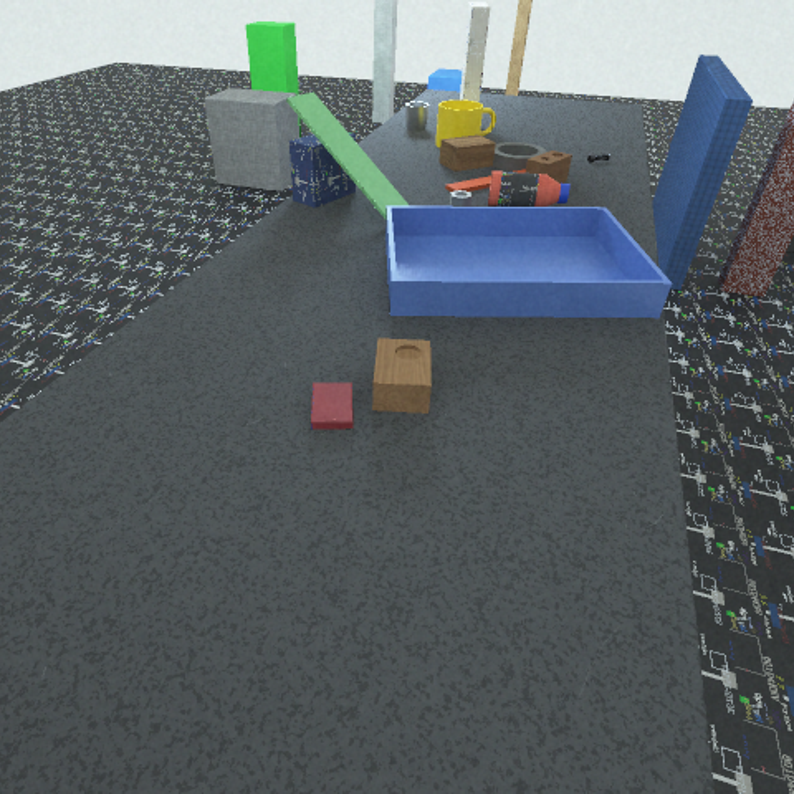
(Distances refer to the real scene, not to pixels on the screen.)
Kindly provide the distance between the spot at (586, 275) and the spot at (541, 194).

Approximately 0.220 meters

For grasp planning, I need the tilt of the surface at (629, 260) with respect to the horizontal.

Approximately 90°

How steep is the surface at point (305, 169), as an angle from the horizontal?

Approximately 90°

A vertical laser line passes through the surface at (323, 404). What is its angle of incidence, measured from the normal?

Approximately 0°

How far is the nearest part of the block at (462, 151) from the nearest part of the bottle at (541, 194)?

Approximately 0.149 meters

